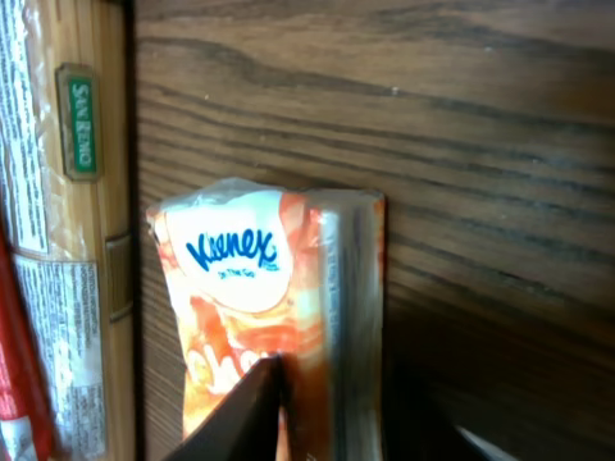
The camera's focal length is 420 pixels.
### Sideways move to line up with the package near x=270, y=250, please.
12 mm to the left

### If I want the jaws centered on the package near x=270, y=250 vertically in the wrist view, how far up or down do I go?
33 mm up

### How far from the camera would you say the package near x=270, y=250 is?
83 mm

